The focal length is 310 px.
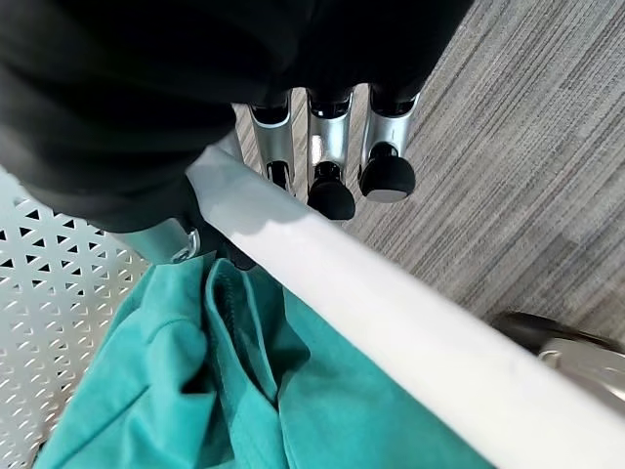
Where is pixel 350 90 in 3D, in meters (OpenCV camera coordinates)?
(0.021, -0.063, 0.124)

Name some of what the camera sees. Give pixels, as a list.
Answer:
- teal cloth (244, 390)

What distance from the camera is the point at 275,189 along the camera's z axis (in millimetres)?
83

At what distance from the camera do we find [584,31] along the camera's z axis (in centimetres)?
49.2

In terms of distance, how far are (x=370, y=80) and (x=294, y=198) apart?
0.036 m

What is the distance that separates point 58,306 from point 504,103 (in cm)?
70.6

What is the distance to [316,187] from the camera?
0.474 ft

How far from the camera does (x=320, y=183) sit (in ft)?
0.479

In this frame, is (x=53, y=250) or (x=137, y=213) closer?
(x=137, y=213)

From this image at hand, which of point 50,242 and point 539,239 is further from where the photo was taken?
point 539,239

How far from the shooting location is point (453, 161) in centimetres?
62.0

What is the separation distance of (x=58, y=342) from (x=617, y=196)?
0.791m

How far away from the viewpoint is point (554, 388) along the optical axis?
0.057 m

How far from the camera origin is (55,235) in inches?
7.08

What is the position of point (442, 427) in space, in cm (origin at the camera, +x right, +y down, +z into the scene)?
(4.0, 5.0, 8.6)

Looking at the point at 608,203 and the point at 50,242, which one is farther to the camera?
the point at 608,203

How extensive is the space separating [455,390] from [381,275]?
27 mm

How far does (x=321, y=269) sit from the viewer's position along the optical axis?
73 mm
